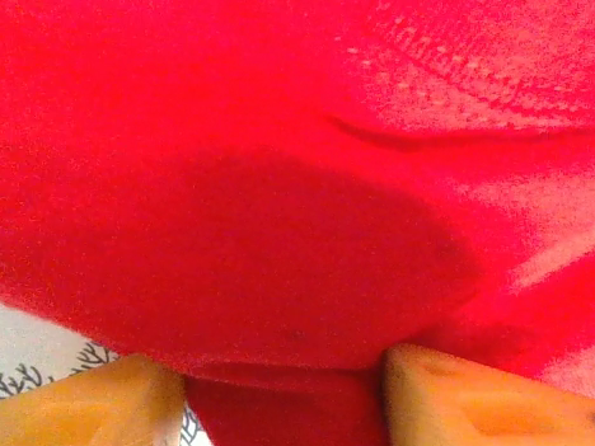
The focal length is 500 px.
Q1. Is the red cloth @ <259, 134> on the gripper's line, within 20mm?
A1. Nope

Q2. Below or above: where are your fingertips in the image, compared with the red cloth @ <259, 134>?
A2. Below

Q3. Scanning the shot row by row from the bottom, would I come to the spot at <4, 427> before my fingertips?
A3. Yep

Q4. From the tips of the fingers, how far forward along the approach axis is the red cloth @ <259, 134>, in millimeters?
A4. 7mm

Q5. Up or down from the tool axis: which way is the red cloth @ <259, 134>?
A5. Up

